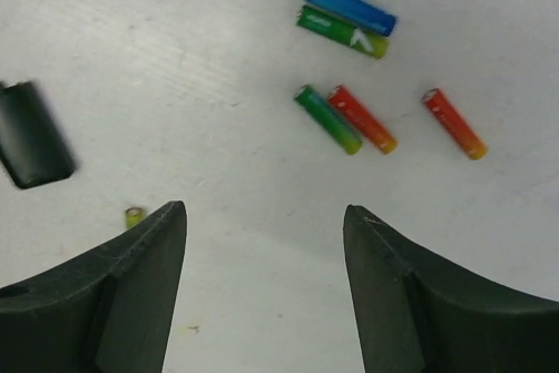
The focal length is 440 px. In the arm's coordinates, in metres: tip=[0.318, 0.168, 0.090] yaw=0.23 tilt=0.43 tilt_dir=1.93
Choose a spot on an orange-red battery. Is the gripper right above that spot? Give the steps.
Orange-red battery: pixel (435, 101)
Where the gripper would land: (275, 122)
Offset right in the image: about 0.078 m
Offset up in the image: about 0.017 m
Image right, in the arm's axes = (cos(yaw), sin(yaw)) = (cos(0.23), sin(0.23)) = (0.974, 0.228)
Image up, in the arm's axes = (-sin(yaw), cos(yaw)) = (-0.228, 0.974)
Move = offset right * image right + offset up * image up = 0.078 * (0.974, 0.228) + 0.017 * (-0.228, 0.974) = (0.072, 0.034) m
Goal = tip + move = (0.318, 0.168) + (0.072, 0.034) = (0.390, 0.202) m
Length of the move = sqrt(0.072^2 + 0.034^2) = 0.080 m
Lined up (within 0.02 m)? 0.080 >= 0.02, so no
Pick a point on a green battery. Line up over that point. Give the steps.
Green battery: pixel (314, 20)
Where the gripper would land: (275, 122)
Offset right in the image: about 0.017 m
Offset up in the image: about 0.052 m
Image right, in the arm's axes = (cos(yaw), sin(yaw)) = (cos(0.23), sin(0.23)) = (0.974, 0.228)
Image up, in the arm's axes = (-sin(yaw), cos(yaw)) = (-0.228, 0.974)
Move = offset right * image right + offset up * image up = 0.017 * (0.974, 0.228) + 0.052 * (-0.228, 0.974) = (0.005, 0.055) m
Goal = tip + move = (0.318, 0.168) + (0.005, 0.055) = (0.323, 0.223) m
Length of the move = sqrt(0.005^2 + 0.055^2) = 0.055 m
Lined up already (within 0.02 m)? 0.055 >= 0.02, so no
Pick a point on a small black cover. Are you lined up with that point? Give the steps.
Small black cover: pixel (12, 116)
Where the gripper would land: (275, 122)
Offset right in the image: about -0.141 m
Offset up in the image: about 0.000 m
Image right, in the arm's axes = (cos(yaw), sin(yaw)) = (cos(0.23), sin(0.23)) = (0.974, 0.228)
Image up, in the arm's axes = (-sin(yaw), cos(yaw)) = (-0.228, 0.974)
Move = offset right * image right + offset up * image up = -0.141 * (0.974, 0.228) + 0.000 * (-0.228, 0.974) = (-0.137, -0.032) m
Goal = tip + move = (0.318, 0.168) + (-0.137, -0.032) = (0.181, 0.136) m
Length of the move = sqrt((-0.137)^2 + (-0.032)^2) = 0.141 m
Lined up (within 0.02 m)? 0.141 >= 0.02, so no
